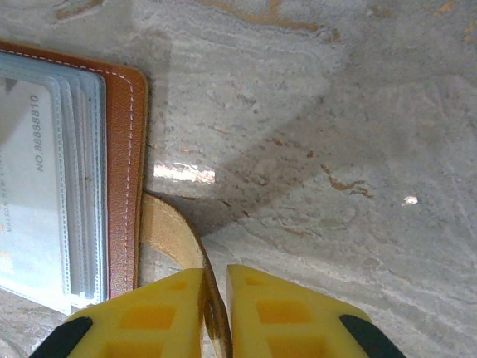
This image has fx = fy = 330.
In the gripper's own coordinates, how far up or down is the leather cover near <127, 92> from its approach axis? up: 4.9 centimetres
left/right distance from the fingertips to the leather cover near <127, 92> left: 2.6 centimetres
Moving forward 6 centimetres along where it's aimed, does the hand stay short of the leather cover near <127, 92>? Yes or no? no
